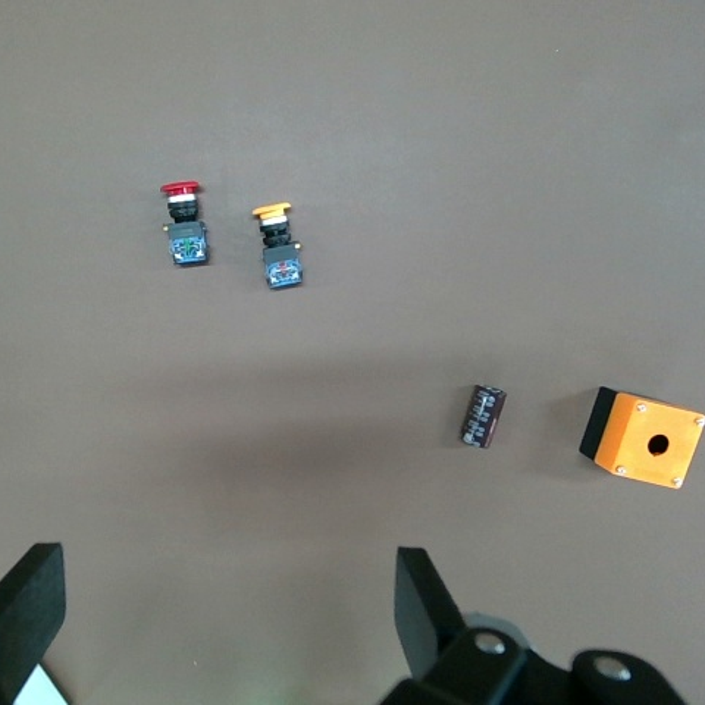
The side offset from the fingertips to the red cap @ (x=182, y=187) works out to seven centimetres left.
Along the gripper's pointing direction, the red cap @ (x=182, y=187) lies ahead of the fingertips by forty-one centimetres.
